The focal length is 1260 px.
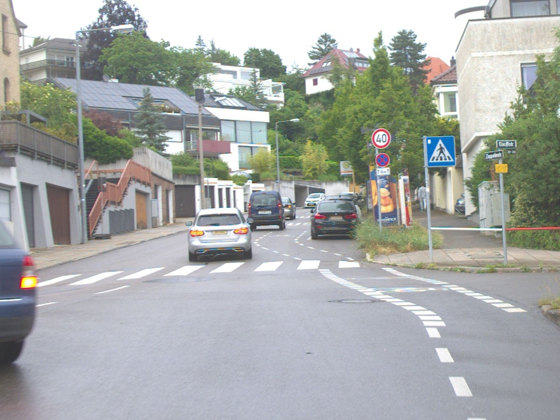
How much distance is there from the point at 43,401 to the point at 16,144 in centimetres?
3504

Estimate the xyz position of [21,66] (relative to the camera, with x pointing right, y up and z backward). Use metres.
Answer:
(-12.40, 6.86, -60.50)

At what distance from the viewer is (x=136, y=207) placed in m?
61.3

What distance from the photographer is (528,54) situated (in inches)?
1803

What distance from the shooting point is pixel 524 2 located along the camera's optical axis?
157ft

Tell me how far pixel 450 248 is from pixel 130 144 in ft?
121

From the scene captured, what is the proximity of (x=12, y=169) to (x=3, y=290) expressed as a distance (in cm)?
3254

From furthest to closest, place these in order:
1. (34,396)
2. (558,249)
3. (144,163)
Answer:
(144,163), (558,249), (34,396)

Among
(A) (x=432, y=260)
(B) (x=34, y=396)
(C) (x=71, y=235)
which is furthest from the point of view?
(C) (x=71, y=235)

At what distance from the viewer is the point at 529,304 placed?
56.5ft

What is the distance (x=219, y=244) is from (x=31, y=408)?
25.0m

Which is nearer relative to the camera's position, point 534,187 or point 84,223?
point 534,187

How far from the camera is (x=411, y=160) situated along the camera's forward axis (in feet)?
129

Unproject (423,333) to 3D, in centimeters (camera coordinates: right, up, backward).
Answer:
(160, -137, -1405)

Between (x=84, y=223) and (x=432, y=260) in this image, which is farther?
(x=84, y=223)

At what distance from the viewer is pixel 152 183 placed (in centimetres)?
6648

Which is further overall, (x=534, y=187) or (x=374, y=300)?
(x=534, y=187)

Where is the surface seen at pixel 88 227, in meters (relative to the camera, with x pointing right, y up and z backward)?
(-7.79, -0.70, -51.32)

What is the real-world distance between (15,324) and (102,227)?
44.3 metres

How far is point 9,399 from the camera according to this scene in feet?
30.7

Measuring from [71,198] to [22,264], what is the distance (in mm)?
40687

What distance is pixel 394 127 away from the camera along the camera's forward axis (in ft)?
131

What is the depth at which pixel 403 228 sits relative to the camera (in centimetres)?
4033
